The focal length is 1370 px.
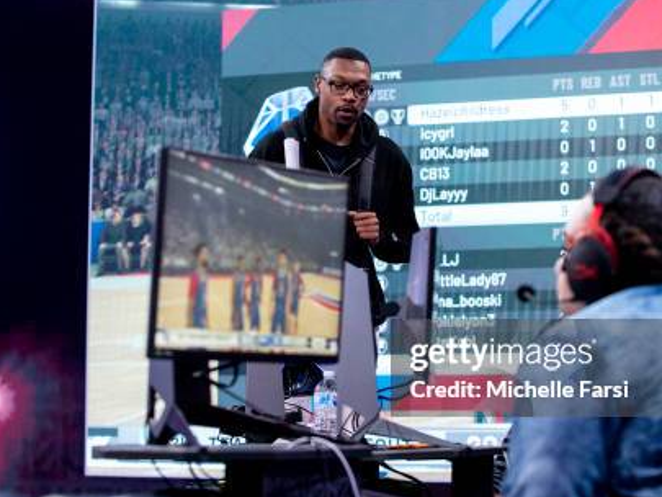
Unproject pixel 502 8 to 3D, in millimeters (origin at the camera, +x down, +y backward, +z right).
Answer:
(-957, -5511, 686)

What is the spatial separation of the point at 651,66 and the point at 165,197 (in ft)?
11.9

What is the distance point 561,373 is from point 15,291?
435 cm

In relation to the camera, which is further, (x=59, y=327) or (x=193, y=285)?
(x=59, y=327)

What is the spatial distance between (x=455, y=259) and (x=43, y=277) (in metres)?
1.88

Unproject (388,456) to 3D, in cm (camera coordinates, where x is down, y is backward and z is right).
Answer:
(37, -244, 10)

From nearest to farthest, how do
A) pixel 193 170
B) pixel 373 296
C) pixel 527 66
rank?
pixel 193 170 < pixel 373 296 < pixel 527 66

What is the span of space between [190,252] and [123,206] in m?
3.77

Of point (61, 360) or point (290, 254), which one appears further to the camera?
point (61, 360)

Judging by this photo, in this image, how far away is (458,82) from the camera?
5570mm

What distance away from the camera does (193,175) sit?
2222 millimetres

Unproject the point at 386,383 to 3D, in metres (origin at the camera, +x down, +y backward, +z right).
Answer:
(0.53, -5.36, 0.22)

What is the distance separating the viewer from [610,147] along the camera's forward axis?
5.44m

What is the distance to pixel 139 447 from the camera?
7.37 ft

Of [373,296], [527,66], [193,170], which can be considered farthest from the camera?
[527,66]

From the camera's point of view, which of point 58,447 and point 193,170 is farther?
point 58,447

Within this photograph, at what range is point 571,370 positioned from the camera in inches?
83.9

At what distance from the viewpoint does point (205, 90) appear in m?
5.85

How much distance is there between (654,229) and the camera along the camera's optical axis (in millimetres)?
1883

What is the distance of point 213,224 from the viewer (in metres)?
2.25

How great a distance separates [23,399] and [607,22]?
9.87ft

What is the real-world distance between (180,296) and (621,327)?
743 millimetres

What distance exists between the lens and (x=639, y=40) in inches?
213
